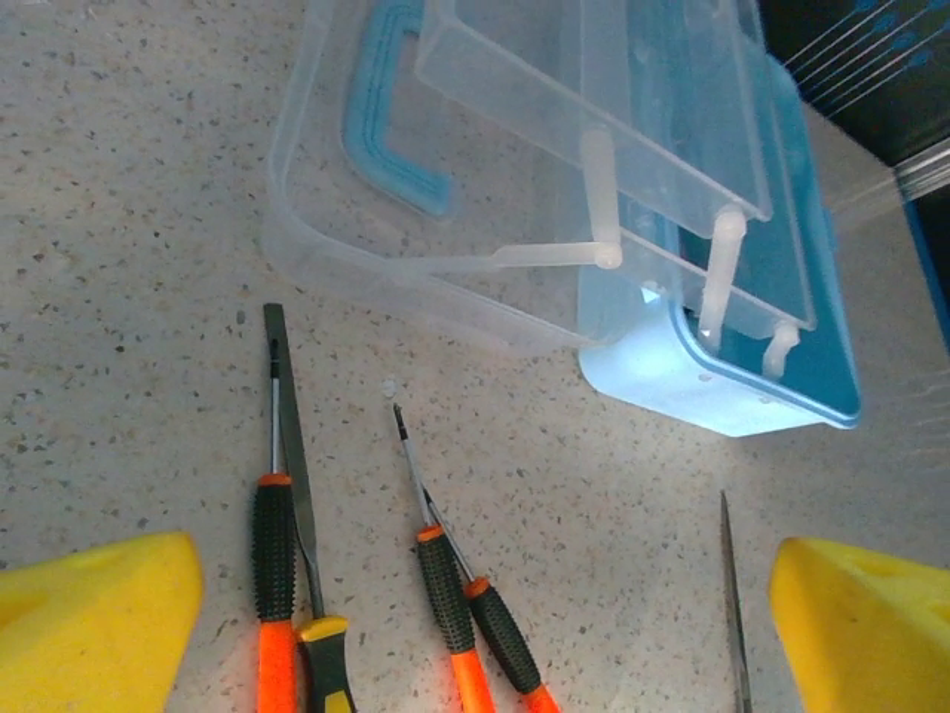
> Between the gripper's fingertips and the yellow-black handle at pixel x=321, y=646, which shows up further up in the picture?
The gripper's fingertips are further up in the picture.
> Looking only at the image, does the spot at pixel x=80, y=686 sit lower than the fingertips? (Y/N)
Y.
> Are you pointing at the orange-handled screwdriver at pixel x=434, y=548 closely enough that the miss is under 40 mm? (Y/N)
N.
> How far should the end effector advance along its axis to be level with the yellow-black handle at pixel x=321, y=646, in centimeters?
About 5.4 cm.
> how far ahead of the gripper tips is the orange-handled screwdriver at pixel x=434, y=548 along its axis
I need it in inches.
About 3.7 in, forward only.
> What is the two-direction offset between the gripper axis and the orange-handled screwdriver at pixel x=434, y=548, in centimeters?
Move the gripper 1.8 cm left and 9.0 cm down.
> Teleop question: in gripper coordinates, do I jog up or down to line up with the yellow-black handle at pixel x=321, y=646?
In the gripper frame, pointing straight at the yellow-black handle at pixel x=321, y=646 requires the gripper to move down.
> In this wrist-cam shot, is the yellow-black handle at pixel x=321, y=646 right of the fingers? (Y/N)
N.
